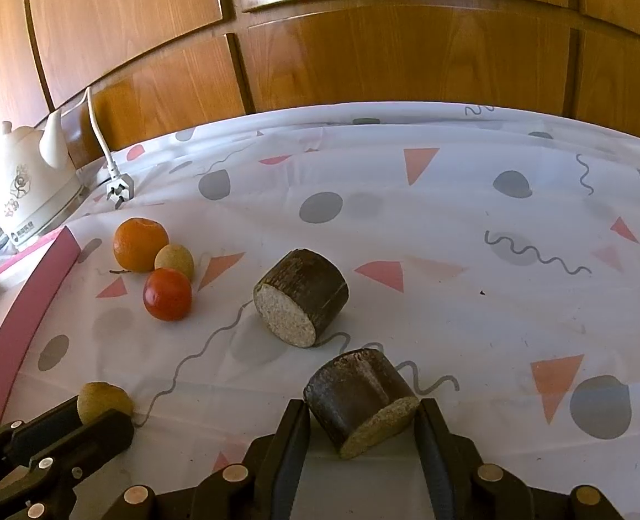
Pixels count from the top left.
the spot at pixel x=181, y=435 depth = 11.8 centimeters
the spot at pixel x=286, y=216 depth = 23.2 centimeters
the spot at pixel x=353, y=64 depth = 34.0 centimeters
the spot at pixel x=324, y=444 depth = 10.8 centimeters
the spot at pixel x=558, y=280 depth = 14.8 centimeters
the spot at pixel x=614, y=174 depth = 18.7 centimeters
